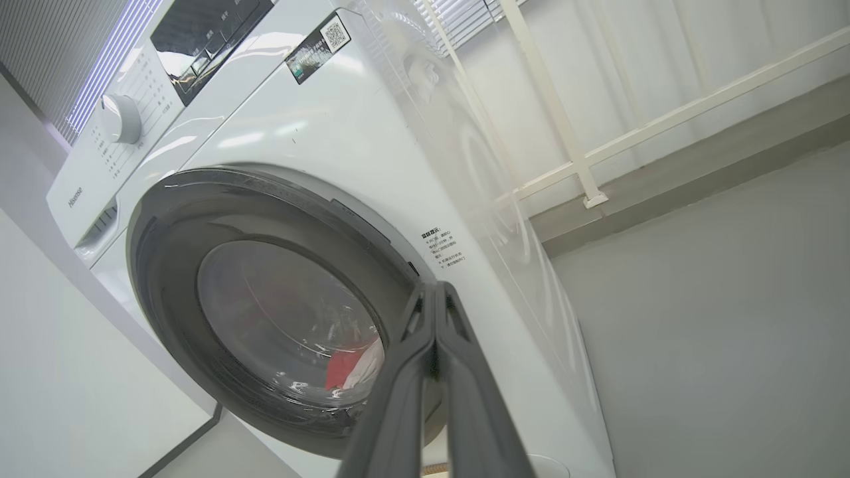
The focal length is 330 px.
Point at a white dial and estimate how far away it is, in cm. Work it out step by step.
Pixel: (119, 111)
Edge pixels: (111, 94), (129, 143)
Span in pixels = √((129 − 111)² + (143 − 94)²) = 52 px
Real span ≈ 5.6 cm
Distance from the camera = focal length × real span / span in pixels = 330 × 5.6 / 52 = 35.5 cm
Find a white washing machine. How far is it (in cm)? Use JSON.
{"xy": [281, 184], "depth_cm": 30.4}
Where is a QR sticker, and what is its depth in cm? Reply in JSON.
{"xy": [335, 34], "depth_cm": 27.3}
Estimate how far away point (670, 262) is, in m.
0.825
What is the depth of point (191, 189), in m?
0.335
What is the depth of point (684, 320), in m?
0.668
